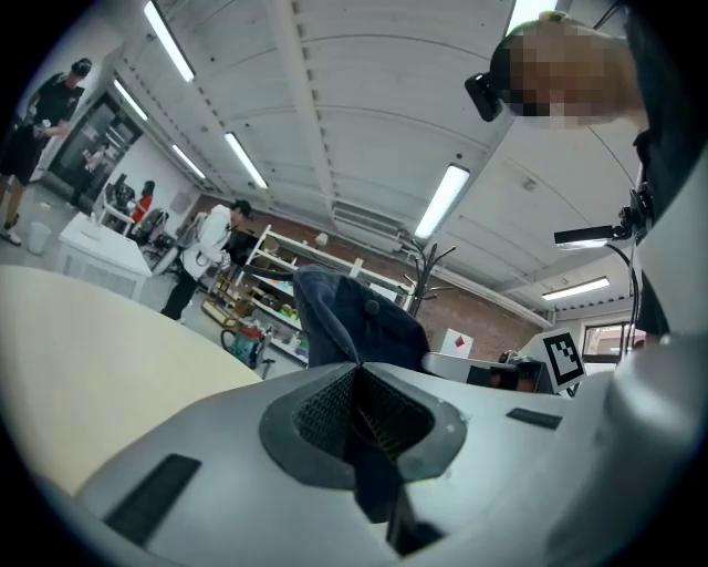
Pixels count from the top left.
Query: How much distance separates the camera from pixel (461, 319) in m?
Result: 3.11 m
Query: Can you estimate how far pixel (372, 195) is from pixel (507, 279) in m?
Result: 3.15 m
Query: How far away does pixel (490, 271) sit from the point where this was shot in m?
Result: 2.87 m
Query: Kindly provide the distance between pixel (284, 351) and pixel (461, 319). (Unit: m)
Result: 3.51 m
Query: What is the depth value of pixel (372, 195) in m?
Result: 2.52 m
